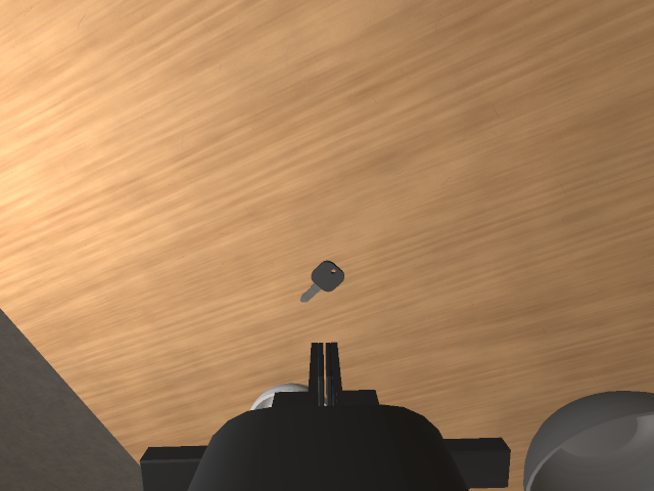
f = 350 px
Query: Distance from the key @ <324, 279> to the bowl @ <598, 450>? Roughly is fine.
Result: 31 cm.
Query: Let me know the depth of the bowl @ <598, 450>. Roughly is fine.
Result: 33 cm.
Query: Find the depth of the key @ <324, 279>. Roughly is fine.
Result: 28 cm.
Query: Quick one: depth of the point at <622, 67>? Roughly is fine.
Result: 21 cm.
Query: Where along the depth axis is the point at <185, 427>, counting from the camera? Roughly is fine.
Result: 36 cm.
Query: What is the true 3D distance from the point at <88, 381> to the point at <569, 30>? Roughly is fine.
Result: 48 cm.
